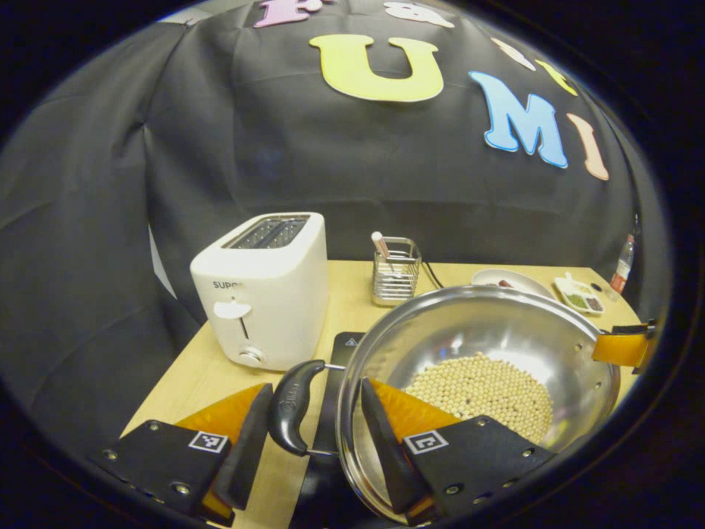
1. Which is more close to camera, the steel pot located at (503,330) or the surface at (467,116)?
steel pot located at (503,330)
2. In this image, which is closer: the white toaster located at (261,302) or the surface at (139,285)?
white toaster located at (261,302)
3. Estimate how far from the lens the surface at (220,274) is. (in cm) Digits only.
18.9
4. Is the surface at (285,257) nearer the camera than the surface at (503,201), or is it the reverse?
surface at (285,257)
5. Estimate how far the steel pot located at (503,330) lies from the white toaster located at (261,302) in the physical scene. (in cm) Digits only.
25.6
6. At what distance from the camera does the surface at (341,175) appear? (in cm) Digits only.
51.7
7. How far into the scene is the surface at (290,273), counting from the camera? (in cm) Digits only.
20.8
